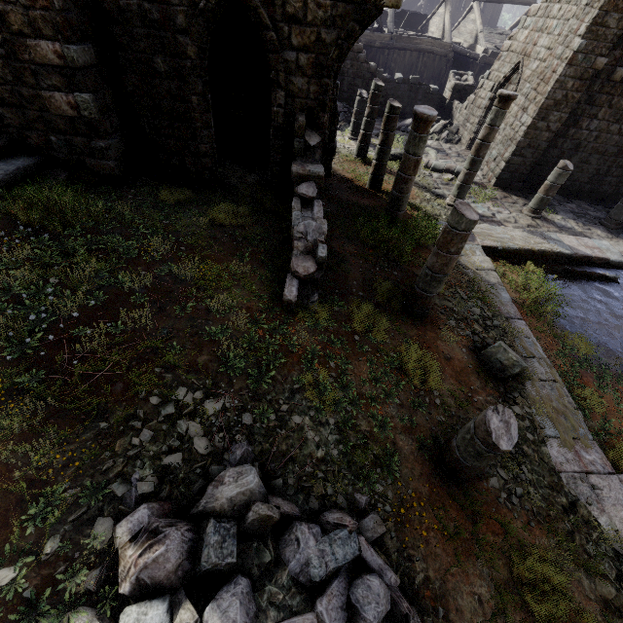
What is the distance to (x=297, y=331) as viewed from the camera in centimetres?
552

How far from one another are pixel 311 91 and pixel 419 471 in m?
7.89

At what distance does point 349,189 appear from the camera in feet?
37.8

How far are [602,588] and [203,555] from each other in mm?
5569

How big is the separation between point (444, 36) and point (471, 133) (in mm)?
13528

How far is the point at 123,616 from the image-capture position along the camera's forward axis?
2.56 metres

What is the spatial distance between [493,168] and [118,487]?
59.1 feet

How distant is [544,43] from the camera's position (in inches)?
509

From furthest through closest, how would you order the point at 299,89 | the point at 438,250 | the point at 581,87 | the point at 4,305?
1. the point at 581,87
2. the point at 299,89
3. the point at 438,250
4. the point at 4,305

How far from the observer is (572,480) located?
5.48m

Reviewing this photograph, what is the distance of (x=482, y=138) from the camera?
10.9 m

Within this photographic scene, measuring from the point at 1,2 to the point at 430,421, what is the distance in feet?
34.2

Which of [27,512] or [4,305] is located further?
[4,305]

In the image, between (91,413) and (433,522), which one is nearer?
(91,413)

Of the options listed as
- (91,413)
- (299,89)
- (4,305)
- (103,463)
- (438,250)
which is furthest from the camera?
(299,89)

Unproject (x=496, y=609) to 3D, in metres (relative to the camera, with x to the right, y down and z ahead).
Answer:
(2.30, 3.70, 3.87)

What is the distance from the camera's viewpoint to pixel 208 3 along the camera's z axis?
6035 millimetres

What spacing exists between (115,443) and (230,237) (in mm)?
4653

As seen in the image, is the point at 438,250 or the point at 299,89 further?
the point at 299,89

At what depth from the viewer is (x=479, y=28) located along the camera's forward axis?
24578 mm

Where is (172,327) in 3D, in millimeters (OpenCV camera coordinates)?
(-2138, 248, 4801)

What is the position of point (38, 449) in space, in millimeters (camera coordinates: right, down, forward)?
(-2900, 1463, 3309)

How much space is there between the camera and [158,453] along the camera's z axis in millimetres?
3736
